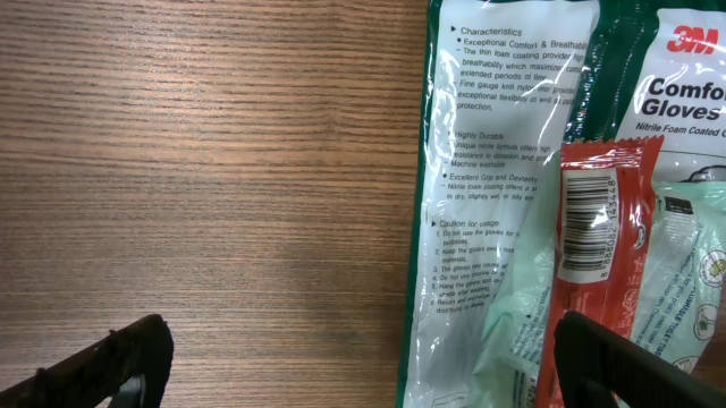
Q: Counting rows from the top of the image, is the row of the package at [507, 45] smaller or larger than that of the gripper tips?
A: smaller
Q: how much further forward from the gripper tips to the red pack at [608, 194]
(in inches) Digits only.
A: 0.8
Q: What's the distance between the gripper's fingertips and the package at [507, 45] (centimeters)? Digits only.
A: 10.4
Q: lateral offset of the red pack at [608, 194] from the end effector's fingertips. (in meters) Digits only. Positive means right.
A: 0.067
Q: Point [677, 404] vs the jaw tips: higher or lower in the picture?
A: lower
